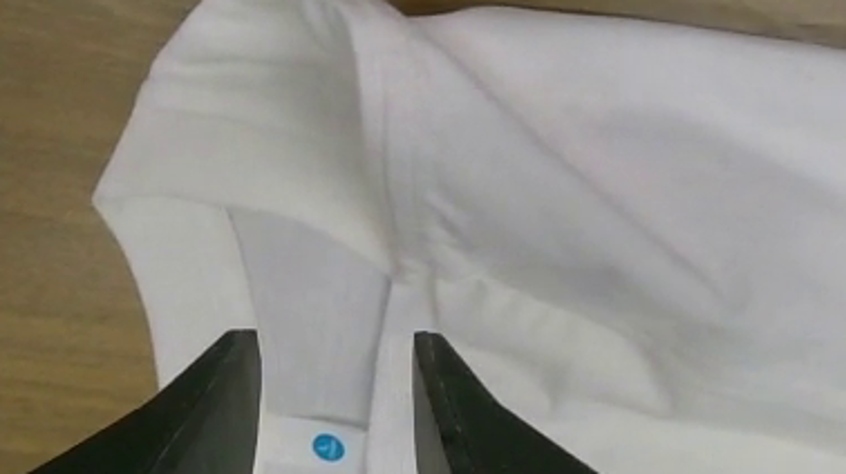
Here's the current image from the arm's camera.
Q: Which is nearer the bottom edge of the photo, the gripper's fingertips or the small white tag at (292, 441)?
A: The small white tag at (292, 441) is closer to the bottom edge than the gripper's fingertips.
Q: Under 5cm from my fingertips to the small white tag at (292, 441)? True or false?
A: false
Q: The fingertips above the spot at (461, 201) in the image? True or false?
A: False.
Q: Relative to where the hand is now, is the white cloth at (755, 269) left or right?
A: The white cloth at (755, 269)? right.
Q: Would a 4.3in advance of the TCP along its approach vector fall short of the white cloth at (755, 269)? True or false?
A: false
